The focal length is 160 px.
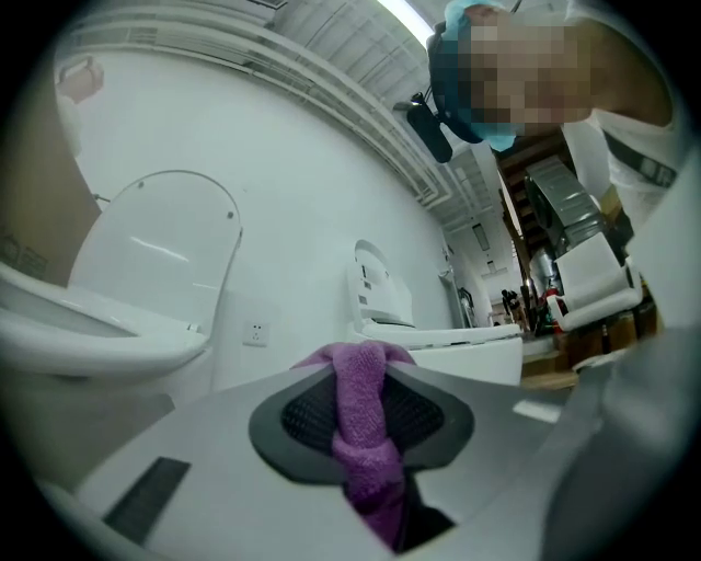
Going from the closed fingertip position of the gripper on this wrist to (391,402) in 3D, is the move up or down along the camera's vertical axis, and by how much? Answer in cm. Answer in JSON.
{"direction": "down", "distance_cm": 2.5}

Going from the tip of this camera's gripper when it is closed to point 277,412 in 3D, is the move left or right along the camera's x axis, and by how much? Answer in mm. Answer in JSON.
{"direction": "left", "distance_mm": 39}

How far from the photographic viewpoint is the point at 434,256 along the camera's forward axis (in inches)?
80.90

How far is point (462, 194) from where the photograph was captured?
2352 mm

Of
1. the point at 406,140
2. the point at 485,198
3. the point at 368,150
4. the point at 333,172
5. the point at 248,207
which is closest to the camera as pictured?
the point at 248,207

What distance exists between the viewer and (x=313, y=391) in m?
0.08

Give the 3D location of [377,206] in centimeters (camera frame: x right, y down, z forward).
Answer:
(22.6, -65.6, 140.8)

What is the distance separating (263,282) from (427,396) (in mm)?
658

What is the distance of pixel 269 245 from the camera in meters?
0.66

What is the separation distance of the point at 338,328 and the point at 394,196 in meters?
1.68

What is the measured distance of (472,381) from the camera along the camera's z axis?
64mm

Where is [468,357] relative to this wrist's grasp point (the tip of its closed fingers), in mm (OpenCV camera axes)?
(278, 141, 227)

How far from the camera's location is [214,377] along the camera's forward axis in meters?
0.39

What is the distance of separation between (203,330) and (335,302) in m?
0.59

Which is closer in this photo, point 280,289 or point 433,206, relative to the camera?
point 280,289

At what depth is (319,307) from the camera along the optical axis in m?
0.73

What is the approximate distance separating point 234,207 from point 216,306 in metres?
0.27

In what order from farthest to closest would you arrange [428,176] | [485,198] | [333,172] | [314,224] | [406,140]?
[485,198] > [428,176] > [406,140] > [333,172] > [314,224]

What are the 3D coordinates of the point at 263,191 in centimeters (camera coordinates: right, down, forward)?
(-43.7, -43.5, 70.2)

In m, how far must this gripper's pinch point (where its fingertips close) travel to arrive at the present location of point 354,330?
0.54

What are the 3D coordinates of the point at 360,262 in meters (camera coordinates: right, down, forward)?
(0.047, -0.092, 0.892)

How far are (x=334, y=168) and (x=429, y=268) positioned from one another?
1.43 meters

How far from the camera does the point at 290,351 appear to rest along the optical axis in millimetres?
587

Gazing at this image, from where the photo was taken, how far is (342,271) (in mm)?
887

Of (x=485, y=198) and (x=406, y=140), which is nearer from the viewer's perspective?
(x=406, y=140)

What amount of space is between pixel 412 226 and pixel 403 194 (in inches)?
21.79

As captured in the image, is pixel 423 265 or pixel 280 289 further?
pixel 423 265
